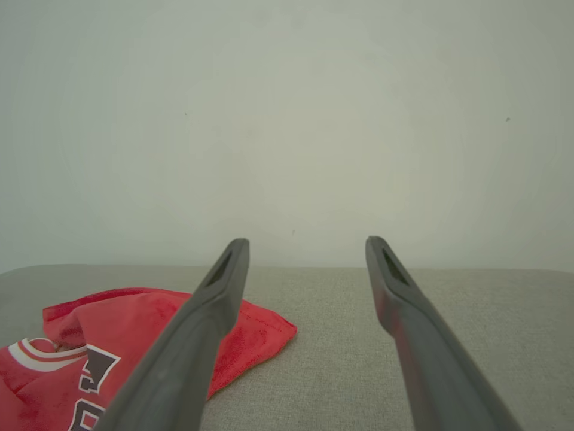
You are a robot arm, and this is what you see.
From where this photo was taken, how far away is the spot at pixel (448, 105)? 18.3 inches
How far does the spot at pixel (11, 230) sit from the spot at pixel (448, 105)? 42.0 inches
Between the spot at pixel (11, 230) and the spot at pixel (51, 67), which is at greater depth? The spot at pixel (11, 230)
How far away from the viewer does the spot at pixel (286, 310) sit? 13.6 inches
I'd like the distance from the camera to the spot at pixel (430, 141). 19.2 inches
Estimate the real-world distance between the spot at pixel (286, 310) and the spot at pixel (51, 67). 27.4 inches
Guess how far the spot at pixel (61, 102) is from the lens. 25.9 inches
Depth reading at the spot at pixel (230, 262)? 3.8 inches
